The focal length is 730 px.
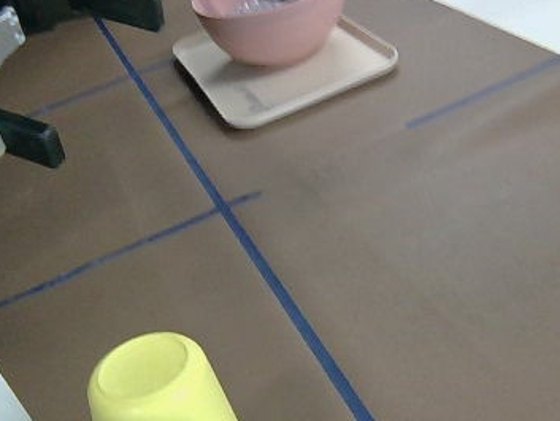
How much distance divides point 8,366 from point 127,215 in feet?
0.652

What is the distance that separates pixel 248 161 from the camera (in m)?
0.766

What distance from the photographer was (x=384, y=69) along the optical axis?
33.20 inches

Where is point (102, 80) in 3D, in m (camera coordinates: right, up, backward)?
(-0.255, 0.187, -1.038)

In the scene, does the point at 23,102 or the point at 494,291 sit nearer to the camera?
the point at 494,291

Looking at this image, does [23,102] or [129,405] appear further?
[23,102]

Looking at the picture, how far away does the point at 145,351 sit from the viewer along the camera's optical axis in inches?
13.69

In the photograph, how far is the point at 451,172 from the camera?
670 mm

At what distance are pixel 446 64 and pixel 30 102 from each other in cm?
57.8

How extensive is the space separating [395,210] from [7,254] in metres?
0.389

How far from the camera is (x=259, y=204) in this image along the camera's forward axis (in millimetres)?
701

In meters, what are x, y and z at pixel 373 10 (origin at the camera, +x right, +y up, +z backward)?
(0.128, 0.275, -1.008)

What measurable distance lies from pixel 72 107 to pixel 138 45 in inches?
7.20

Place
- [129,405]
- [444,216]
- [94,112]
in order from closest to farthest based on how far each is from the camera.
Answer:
[129,405] < [444,216] < [94,112]

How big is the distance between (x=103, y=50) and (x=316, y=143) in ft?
1.690

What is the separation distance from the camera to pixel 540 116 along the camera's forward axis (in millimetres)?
708

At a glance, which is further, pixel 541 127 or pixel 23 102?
pixel 23 102

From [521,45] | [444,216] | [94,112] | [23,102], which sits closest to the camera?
[444,216]

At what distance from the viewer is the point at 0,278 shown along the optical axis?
701 mm

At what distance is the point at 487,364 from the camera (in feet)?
1.620

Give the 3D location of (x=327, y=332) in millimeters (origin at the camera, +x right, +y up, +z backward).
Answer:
(35, -90, -548)

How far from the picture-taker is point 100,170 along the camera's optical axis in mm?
825

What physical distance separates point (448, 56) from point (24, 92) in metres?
0.613
